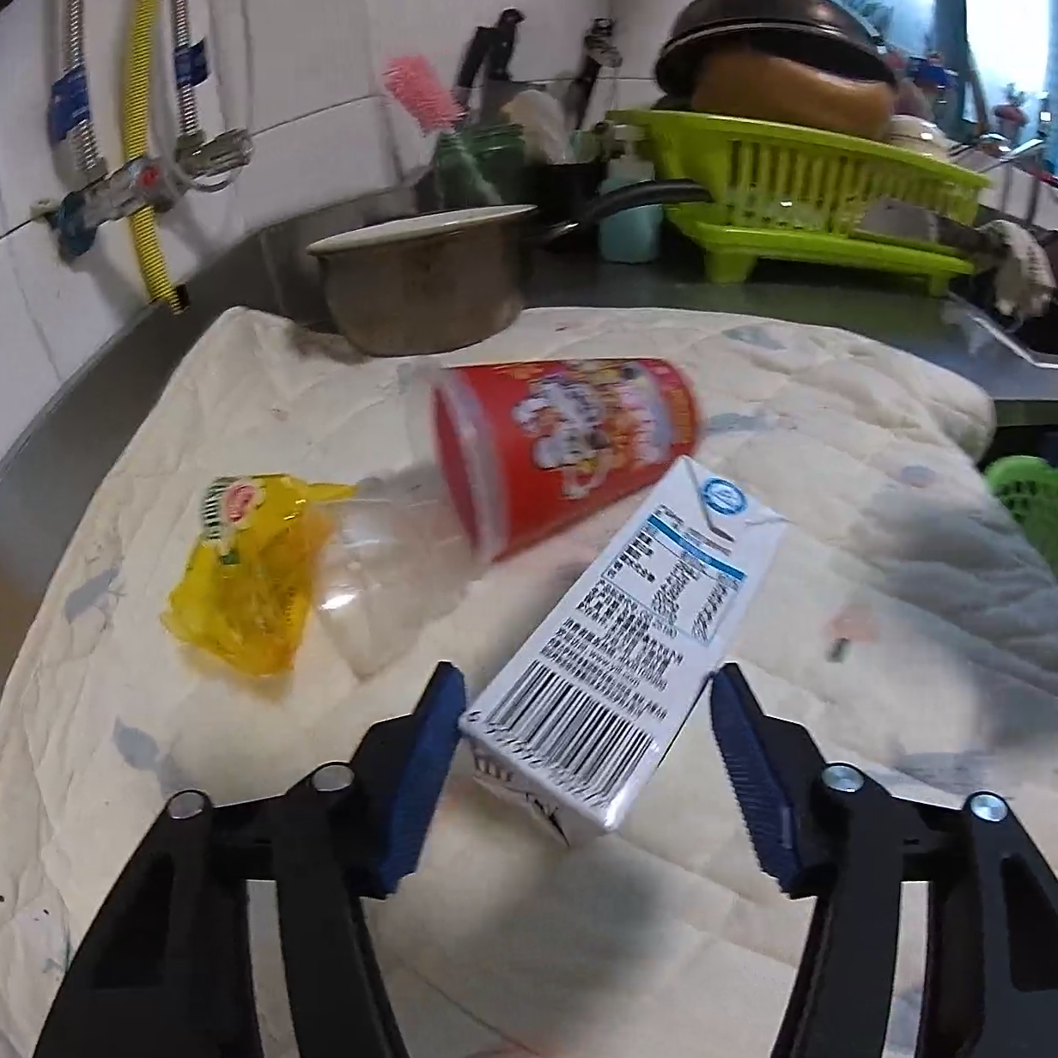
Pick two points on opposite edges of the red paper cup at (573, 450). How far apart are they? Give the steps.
Actual size ≈ 6.4 cm
Edges: (537, 361), (598, 509)
Apparent size = √((598 − 537)² + (509 − 361)²) = 160 px
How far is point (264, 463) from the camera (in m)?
0.288
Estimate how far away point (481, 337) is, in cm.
37.4
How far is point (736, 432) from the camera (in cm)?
28.2
